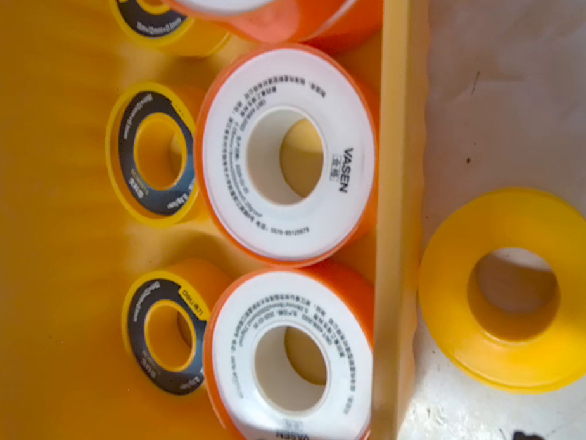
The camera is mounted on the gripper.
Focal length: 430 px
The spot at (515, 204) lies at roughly 4 in from the camera.
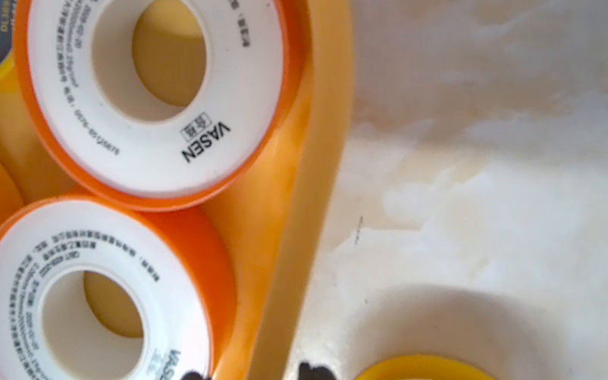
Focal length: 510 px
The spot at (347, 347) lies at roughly 6 in from the camera.
